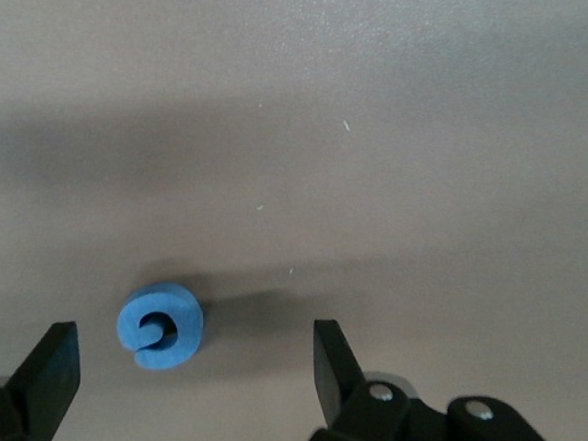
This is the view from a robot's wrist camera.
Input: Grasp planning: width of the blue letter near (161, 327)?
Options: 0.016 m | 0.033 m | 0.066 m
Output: 0.033 m
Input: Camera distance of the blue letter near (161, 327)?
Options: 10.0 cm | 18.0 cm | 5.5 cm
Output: 18.0 cm
